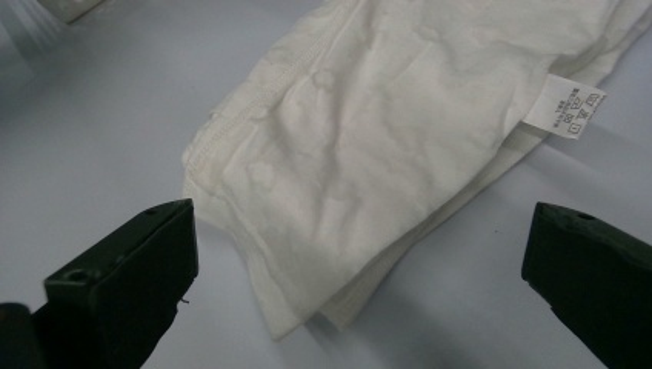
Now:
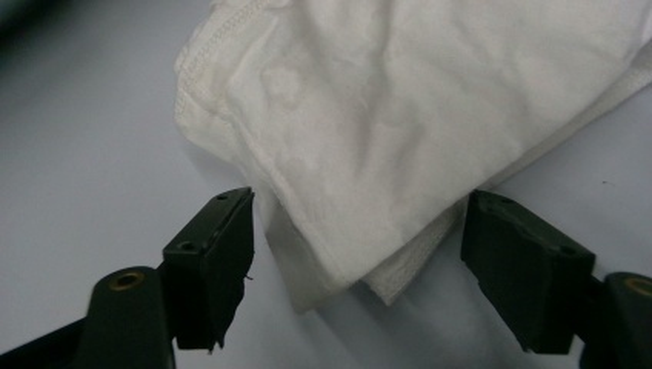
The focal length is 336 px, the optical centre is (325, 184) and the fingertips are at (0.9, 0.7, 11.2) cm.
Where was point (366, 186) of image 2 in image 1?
[320, 244]
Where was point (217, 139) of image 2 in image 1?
[214, 213]
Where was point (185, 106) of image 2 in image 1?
[190, 190]
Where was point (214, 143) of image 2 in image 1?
[212, 217]
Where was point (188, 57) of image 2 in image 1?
[193, 154]
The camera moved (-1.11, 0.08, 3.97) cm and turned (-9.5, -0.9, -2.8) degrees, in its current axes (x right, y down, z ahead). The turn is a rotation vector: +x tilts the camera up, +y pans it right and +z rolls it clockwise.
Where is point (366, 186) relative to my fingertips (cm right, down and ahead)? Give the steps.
In image 1: (320, 244)
Lens distortion: small
Corrected for the turn = (320, 244) rotated by (9.5, 0.9, 2.8) degrees = (324, 187)
Parallax in x = 324 - 366 = -42 px
Pixels from centre = 324 - 325 = -1 px
Depth = (focal length * move right - pixels from centre * move ahead) / parallax = (336 * (-1.11) - (-1) * 3.97) / (-42) = (-372.96 - (-3.97)) / (-42) = -368.99 / (-42) = 8.8 cm
Right of the camera = (x - centre x) * depth / focal length = (366 - 325) * 8.8 / 336 = 1.1 cm
Down from the camera = (y - centre y) * depth / focal length = (186 - 184) * 8.8 / 336 = 0.1 cm
Offset = (right, down, depth) - fingertips = (1.1, 0.1, 8.8) - (0.9, 0.7, 11.2) = (0.2, -0.6, -2.4) cm
Between the fingers? maybe
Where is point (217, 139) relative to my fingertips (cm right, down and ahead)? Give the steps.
In image 1: (214, 213)
Lens distortion: small
Corrected for the turn = (214, 213) rotated by (9.5, 0.9, 2.8) degrees = (220, 152)
Parallax in y = 152 - 139 = 13 px
Pixels from centre = 152 - 184 = -32 px
Depth = (focal length * move down - pixels from centre * move ahead) / parallax = (336 * 0.08 - (-32) * 3.97) / 13 = (26.88 - (-127.04)) / 13 = 153.92 / 13 = 11.8 cm
Right of the camera = (x - centre x) * depth / focal length = (217 - 325) * 11.8 / 336 = -3.8 cm
Down from the camera = (y - centre y) * depth / focal length = (139 - 184) * 11.8 / 336 = -1.6 cm
Offset = (right, down, depth) - fingertips = (-3.8, -1.6, 11.8) - (0.9, 0.7, 11.2) = (-4.7, -2.3, 0.6) cm
Between the fingers? no
